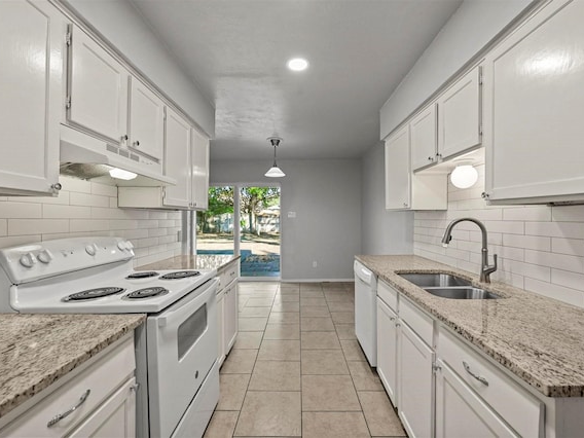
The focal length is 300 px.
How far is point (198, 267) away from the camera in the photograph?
237 centimetres

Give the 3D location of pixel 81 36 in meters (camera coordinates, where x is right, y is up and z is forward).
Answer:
(-0.97, 0.84, 1.39)

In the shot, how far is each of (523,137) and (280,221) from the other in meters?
5.14

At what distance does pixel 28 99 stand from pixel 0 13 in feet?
0.86

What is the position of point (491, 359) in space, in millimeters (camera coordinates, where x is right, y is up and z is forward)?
(644, -451, 933)

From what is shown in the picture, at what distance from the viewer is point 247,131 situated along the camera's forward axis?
4.15 metres

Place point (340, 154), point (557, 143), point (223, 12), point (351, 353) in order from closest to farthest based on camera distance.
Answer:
point (557, 143)
point (223, 12)
point (351, 353)
point (340, 154)

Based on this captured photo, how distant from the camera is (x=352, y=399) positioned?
2.17m

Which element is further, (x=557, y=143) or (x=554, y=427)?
(x=557, y=143)

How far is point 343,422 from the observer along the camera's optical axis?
1.94 m

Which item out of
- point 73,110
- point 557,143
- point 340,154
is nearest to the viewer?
point 557,143

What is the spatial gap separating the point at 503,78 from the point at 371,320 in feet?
6.17

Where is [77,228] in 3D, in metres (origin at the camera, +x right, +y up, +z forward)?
(-1.30, -0.06, 1.83)

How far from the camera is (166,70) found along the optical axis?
2163 mm

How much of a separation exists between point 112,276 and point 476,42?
8.22ft

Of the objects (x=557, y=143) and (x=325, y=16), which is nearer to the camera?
(x=557, y=143)

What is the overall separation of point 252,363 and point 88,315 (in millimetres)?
1791

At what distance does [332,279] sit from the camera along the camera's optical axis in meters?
6.13

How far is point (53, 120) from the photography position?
1.21 meters

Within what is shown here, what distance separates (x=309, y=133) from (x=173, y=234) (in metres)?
2.35

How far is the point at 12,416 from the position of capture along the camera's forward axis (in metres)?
0.72

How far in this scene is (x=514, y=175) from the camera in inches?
50.6

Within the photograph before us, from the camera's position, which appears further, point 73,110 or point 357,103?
point 357,103
